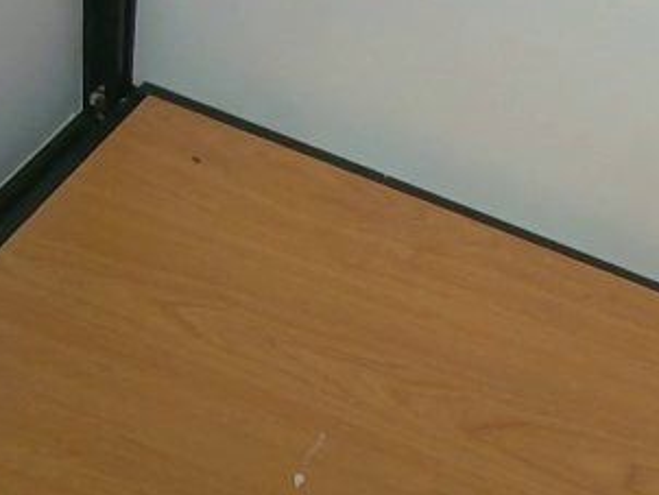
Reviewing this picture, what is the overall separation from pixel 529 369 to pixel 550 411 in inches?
1.39

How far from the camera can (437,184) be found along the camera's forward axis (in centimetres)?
71.0

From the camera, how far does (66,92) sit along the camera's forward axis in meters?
0.706

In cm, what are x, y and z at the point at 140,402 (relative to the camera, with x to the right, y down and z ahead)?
(-10.4, 8.7, 48.9)

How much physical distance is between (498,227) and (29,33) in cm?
36.9

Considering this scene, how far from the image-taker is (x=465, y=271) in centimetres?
63.1

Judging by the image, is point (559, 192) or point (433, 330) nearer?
point (433, 330)

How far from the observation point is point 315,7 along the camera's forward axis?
0.653 m

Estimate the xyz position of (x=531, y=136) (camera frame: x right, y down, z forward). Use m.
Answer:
(0.157, -0.086, 0.656)

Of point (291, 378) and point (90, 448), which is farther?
point (291, 378)

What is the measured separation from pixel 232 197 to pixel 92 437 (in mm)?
224

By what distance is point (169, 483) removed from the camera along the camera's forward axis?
45.4cm

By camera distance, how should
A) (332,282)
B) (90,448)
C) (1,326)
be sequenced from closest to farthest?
(90,448)
(1,326)
(332,282)

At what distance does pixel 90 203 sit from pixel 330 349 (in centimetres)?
19.0

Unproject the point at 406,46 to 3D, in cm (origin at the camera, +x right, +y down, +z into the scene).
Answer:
(5.9, -14.8, 64.7)

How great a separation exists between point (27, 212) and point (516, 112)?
351mm

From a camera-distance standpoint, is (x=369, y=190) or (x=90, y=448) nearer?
(x=90, y=448)

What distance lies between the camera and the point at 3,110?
2.053ft

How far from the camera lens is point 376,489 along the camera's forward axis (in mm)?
476

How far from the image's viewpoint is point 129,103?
2.360ft

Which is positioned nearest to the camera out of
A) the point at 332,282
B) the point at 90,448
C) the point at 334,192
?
the point at 90,448

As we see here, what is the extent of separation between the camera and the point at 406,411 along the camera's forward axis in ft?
1.713

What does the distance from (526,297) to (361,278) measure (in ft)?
0.416
